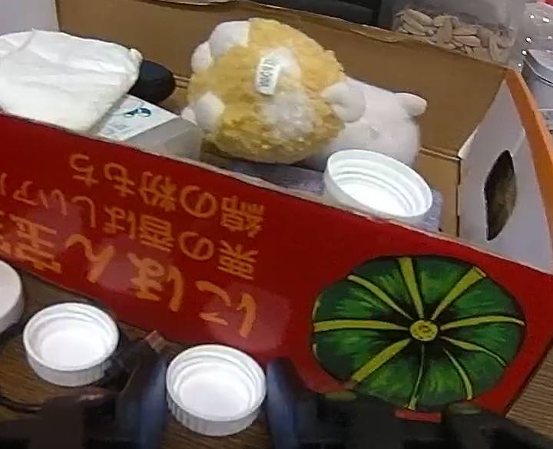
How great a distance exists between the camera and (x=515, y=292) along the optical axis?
0.137 m

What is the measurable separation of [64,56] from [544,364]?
0.251 metres

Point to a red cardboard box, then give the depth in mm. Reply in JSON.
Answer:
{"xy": [139, 212], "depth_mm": 159}

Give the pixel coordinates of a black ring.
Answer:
(1,377)

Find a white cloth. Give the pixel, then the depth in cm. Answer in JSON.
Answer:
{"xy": [54, 77], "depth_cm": 21.8}

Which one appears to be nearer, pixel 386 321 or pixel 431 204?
pixel 386 321

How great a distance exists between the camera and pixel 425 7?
1.414 feet

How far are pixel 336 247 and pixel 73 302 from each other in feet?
0.325

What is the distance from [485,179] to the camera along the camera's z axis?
276 mm

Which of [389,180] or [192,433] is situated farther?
[389,180]

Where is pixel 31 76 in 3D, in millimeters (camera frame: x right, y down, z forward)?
(-99, -61, 213)

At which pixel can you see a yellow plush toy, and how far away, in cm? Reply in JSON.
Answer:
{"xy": [277, 97], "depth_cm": 19.9}

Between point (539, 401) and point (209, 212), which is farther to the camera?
point (539, 401)

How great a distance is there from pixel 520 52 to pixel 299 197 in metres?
0.429

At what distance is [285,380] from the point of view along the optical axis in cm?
12.1

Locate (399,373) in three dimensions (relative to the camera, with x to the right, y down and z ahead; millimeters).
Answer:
(37, 44, 162)

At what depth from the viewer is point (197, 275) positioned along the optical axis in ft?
0.544

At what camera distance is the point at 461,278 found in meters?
0.139

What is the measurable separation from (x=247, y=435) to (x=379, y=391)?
0.042 metres

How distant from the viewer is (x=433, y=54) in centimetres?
32.8

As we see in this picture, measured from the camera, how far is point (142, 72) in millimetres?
316
